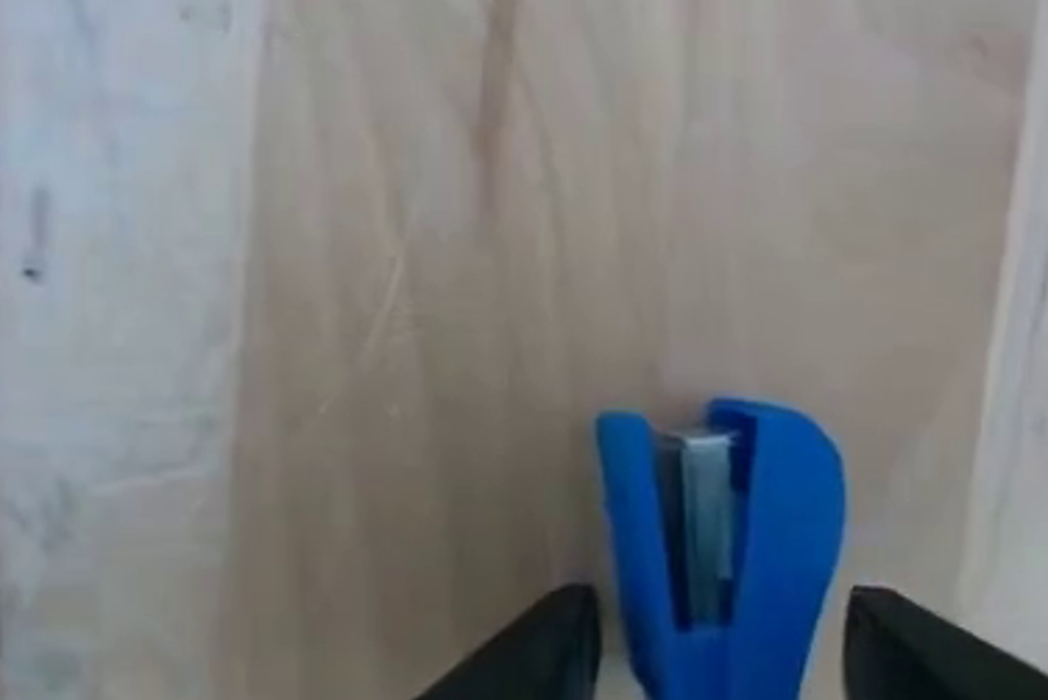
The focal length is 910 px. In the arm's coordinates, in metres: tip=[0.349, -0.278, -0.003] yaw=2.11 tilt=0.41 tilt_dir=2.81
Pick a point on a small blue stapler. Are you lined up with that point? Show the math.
Small blue stapler: at (720, 573)
Where the gripper would land: (706, 613)
Error right in the picture ~ -0.010 m
Error up in the picture ~ 0.012 m
Picture right, in the arm's axes = (cos(yaw), sin(yaw)) = (cos(2.11), sin(2.11)) = (-0.513, 0.858)
Picture up, in the arm's axes = (-sin(yaw), cos(yaw)) = (-0.858, -0.513)
Move = error right * picture right + error up * picture up = -0.010 * (-0.513, 0.858) + 0.012 * (-0.858, -0.513) = (-0.005, -0.015) m
Target = tip + move = (0.349, -0.278) + (-0.005, -0.015) = (0.344, -0.293) m
Length of the move = sqrt((-0.005)**2 + (-0.015)**2) = 0.016 m
Lined up (within 0.02 m)? 0.016 < 0.02, so yes
